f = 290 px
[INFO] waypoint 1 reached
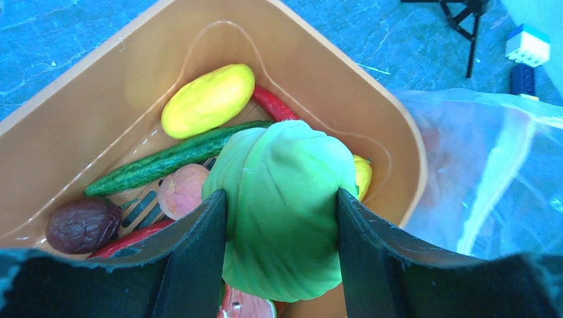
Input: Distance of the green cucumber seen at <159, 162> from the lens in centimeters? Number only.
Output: 31.5
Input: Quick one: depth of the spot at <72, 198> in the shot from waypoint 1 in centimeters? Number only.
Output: 29.5
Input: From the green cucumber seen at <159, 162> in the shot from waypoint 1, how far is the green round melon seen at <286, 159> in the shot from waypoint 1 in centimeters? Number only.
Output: 22.9
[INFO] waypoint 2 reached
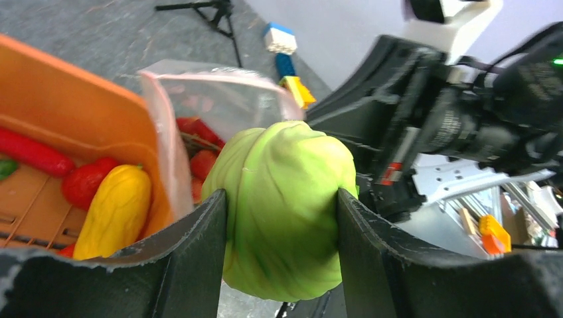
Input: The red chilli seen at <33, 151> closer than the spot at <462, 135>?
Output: No
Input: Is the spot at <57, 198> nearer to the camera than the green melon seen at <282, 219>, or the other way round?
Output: green melon seen at <282, 219>
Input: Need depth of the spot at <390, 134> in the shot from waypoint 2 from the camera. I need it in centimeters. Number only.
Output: 20.7
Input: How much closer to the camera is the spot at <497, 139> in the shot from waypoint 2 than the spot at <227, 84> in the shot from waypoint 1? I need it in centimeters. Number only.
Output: 7.8
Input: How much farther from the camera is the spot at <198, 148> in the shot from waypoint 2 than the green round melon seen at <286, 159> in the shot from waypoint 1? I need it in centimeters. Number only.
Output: 24.8
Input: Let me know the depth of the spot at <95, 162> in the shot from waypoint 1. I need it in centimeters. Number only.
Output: 29.1
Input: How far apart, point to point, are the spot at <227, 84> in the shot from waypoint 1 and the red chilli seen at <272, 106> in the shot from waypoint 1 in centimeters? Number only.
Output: 6.6
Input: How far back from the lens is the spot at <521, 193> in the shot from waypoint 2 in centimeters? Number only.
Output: 112.9
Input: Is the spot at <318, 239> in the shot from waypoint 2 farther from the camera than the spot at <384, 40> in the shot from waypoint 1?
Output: No
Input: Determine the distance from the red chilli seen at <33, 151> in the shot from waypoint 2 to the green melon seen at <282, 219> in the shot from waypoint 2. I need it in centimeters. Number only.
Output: 30.0
